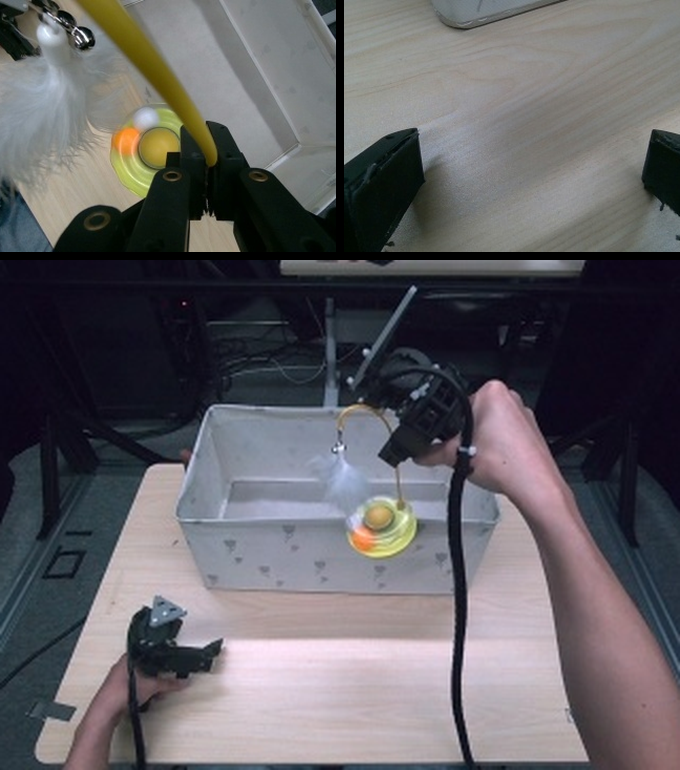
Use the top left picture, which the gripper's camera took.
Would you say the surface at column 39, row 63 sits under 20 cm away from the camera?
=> no
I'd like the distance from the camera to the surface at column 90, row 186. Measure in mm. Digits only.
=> 428
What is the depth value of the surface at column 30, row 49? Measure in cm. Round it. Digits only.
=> 41
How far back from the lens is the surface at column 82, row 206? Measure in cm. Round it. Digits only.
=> 42
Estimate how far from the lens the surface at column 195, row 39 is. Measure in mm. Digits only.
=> 495
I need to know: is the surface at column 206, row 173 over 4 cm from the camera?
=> yes
